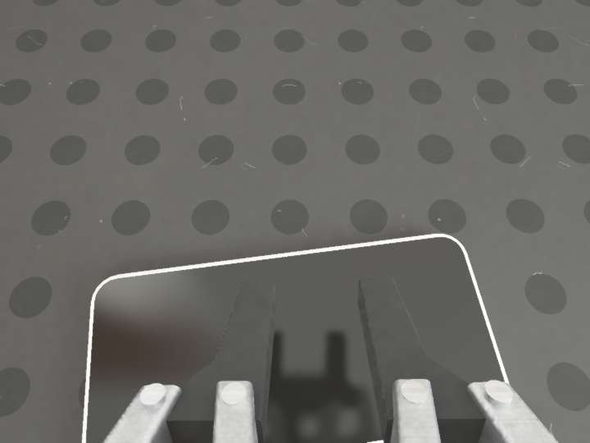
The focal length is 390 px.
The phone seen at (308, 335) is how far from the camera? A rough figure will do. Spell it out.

One hundred fifty-one millimetres

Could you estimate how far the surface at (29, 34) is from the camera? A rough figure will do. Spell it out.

Two hundred twenty-two millimetres

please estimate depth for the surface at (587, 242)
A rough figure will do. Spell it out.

One hundred seventy-six millimetres

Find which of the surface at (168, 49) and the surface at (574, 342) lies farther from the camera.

The surface at (168, 49)

